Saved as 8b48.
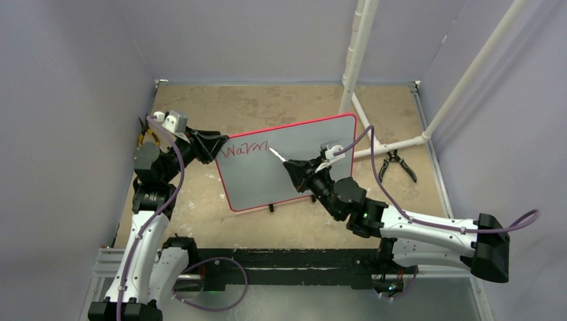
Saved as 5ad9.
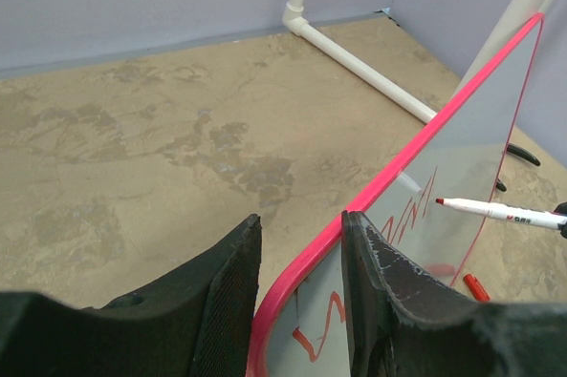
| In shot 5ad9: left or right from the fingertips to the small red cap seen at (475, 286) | right |
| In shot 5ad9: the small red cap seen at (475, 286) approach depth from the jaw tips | 5.2 in |
